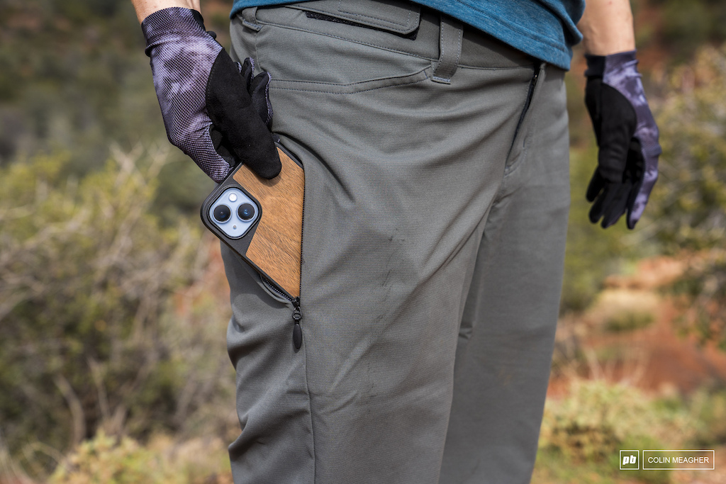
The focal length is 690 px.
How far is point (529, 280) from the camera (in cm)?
68.2
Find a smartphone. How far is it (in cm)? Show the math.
Pixel: (262, 220)
Edges: (246, 166), (285, 297)
Apparent size = sqrt((285 - 246)^2 + (297 - 166)^2) = 137 px
True size: about 10.7 cm
Depth = focal length * true size / apparent size = 690 * 10.7 / 137 = 53.9 cm
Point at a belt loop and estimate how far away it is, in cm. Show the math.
Pixel: (448, 49)
Edges: (444, 83), (452, 18)
Apparent size = sqrt((452 - 444)^2 + (83 - 18)^2) = 65 px
True size: about 5.2 cm
Depth = focal length * true size / apparent size = 690 * 5.2 / 65 = 55.2 cm
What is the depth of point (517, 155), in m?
0.645
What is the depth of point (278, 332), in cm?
53.3
